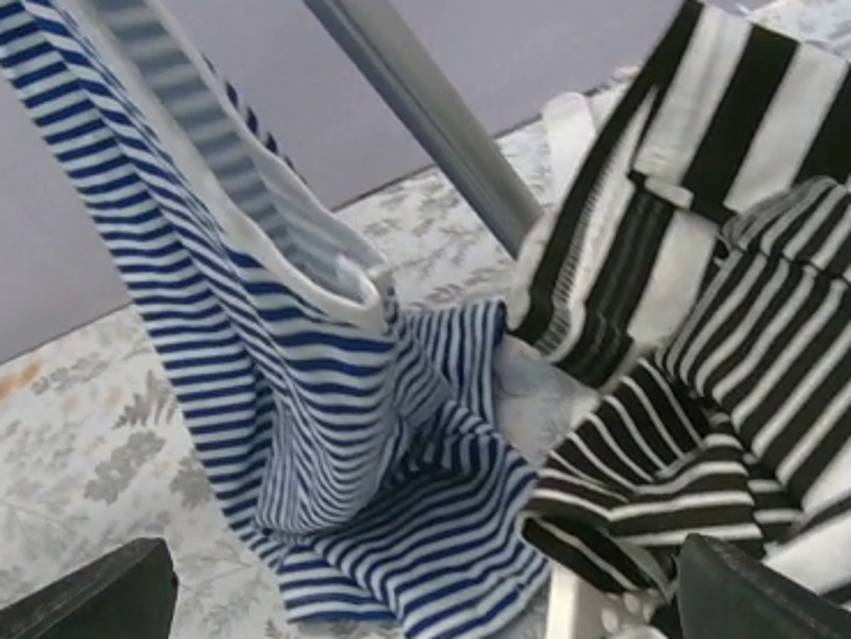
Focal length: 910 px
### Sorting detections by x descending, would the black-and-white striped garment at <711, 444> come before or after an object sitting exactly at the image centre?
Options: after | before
before

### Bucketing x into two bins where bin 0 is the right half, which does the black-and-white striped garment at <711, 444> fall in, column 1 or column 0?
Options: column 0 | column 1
column 0

